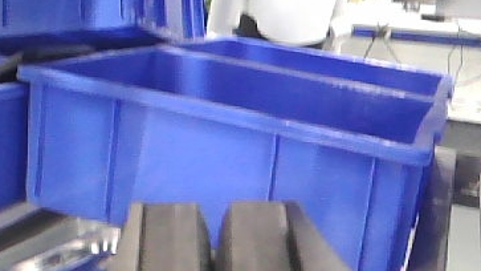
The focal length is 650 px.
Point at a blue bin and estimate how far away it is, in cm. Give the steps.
Pixel: (143, 124)
Endpoints: (30, 115), (418, 199)
Size in the image = √((418 - 30)² + (199 - 115)²) = 397 px
Actual size ≈ 47.0 cm
Depth = focal length · actual size / size in the image = 650 · 47.0 / 397 = 77.0 cm
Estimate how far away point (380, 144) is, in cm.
63.9
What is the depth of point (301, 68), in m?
1.14
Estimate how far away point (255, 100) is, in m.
1.04
